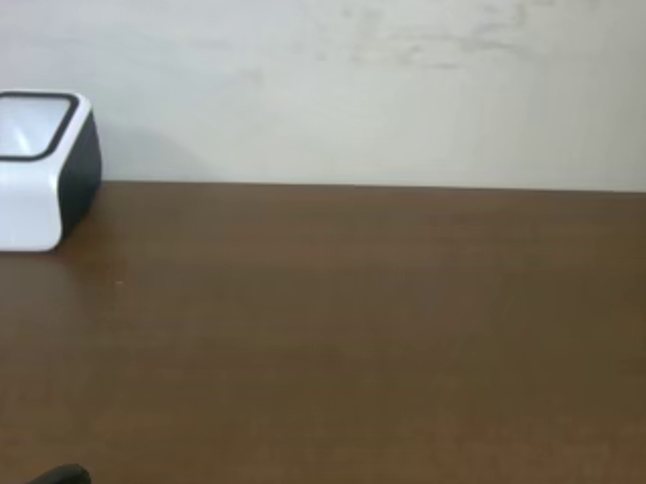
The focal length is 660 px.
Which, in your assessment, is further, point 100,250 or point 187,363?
point 100,250

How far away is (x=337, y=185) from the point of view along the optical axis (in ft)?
2.09

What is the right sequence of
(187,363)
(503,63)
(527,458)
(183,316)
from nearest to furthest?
(527,458) < (187,363) < (183,316) < (503,63)

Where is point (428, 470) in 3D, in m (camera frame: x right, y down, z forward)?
(0.052, 0.113, 0.316)

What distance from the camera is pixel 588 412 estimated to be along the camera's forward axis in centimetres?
34.6

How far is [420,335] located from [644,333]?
151 millimetres

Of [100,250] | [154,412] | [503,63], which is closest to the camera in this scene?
[154,412]

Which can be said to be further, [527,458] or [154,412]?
[154,412]

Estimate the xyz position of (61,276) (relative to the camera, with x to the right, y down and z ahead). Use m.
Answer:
(-0.182, 0.025, 0.494)

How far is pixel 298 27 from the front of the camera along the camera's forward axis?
1.874ft

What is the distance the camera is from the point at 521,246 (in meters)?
0.52

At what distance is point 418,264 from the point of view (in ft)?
1.63

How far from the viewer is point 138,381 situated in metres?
0.39

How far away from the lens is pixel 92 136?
1.891 feet

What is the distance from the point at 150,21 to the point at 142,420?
359 mm

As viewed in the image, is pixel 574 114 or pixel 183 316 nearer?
pixel 183 316

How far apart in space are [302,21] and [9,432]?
0.38 m

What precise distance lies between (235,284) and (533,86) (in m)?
0.32

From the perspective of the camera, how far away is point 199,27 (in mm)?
579

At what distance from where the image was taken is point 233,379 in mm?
385

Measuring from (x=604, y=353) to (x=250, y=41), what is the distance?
387mm

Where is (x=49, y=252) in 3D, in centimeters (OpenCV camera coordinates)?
(-20.2, 0.8, 52.5)

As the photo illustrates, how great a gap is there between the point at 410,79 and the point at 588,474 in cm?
38.3
